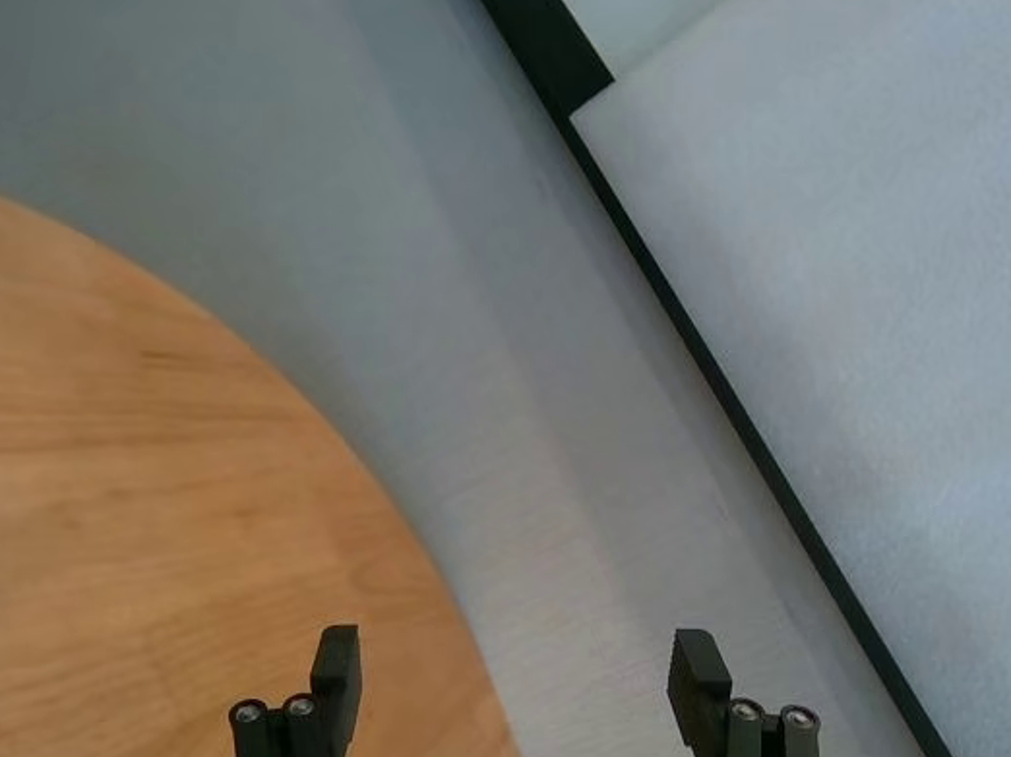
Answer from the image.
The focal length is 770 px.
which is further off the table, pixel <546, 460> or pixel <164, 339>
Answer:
Pixel <546, 460>.
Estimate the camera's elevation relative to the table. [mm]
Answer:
265 mm.
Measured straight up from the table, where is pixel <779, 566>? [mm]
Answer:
220 mm.
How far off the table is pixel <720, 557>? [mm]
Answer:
191 mm.
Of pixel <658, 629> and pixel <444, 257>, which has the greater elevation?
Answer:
Pixel <658, 629>.
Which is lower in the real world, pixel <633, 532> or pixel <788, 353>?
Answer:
Pixel <633, 532>.
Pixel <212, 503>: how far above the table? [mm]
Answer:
0 mm.
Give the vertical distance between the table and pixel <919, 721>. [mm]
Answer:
247 mm.
